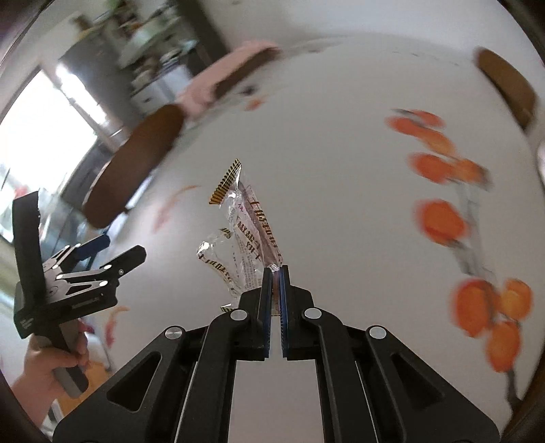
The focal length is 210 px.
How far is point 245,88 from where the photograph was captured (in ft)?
1.674

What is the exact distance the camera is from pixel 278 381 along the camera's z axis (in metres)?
0.154

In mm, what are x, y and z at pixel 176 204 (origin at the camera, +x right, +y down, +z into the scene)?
(-175, -32, 336)

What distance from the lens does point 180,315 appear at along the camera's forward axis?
225 mm

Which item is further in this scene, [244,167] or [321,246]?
[244,167]

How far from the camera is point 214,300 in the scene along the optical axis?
21.9 centimetres

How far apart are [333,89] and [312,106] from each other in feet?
0.265

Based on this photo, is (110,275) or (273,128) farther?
(273,128)

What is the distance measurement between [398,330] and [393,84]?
435 millimetres

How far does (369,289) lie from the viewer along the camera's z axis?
0.560 ft

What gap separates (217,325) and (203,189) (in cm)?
28.8

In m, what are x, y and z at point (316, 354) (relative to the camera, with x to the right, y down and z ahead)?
(0.015, 0.049, 0.066)

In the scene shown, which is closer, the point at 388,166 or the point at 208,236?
the point at 388,166

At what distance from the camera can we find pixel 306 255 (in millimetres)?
211

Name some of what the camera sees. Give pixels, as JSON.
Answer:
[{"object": "clear plastic snack wrapper", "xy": [245, 232]}]

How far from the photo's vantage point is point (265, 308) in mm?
84

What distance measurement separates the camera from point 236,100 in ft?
1.574

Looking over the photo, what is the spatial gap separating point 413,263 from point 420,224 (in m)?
0.043
